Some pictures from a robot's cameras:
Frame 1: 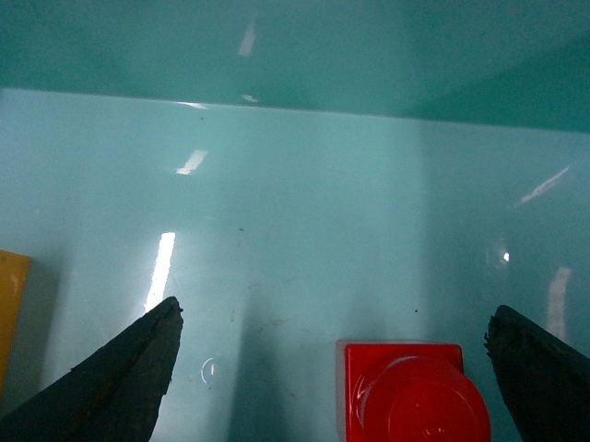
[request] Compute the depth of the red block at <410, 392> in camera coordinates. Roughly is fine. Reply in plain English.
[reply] Around 8 cm.
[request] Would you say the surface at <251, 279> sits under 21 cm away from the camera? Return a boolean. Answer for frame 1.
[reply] true
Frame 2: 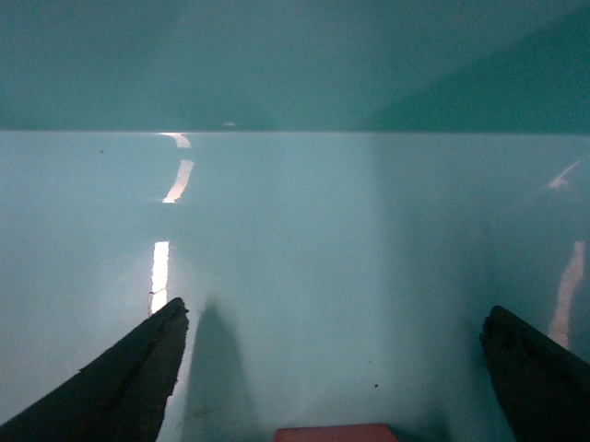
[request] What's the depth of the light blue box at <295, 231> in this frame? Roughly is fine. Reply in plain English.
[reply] It's 12 cm away.
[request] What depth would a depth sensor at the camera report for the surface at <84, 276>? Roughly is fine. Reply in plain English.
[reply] The camera is 11 cm from the surface at <84, 276>.
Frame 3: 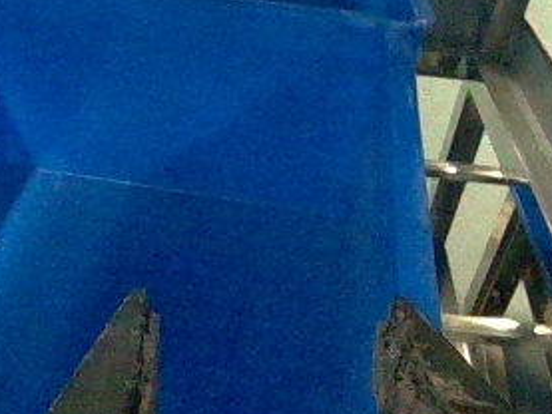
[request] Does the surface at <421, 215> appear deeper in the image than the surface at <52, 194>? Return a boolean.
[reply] false
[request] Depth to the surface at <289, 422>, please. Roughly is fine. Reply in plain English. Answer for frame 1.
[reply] The surface at <289, 422> sits about 12 cm away.
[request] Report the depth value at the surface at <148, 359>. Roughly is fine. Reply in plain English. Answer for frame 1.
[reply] Somewhere near 8 cm.
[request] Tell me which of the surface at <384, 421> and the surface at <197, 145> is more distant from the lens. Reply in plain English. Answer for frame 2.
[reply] The surface at <197, 145>.
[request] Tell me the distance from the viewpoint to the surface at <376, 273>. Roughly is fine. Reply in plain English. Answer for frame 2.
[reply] It's roughly 11 cm from the lens.
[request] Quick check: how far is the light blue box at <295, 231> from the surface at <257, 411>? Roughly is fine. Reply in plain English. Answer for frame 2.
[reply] That's roughly 5 cm.
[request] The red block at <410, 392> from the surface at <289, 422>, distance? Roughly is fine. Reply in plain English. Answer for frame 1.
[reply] Best guess: 6 cm.
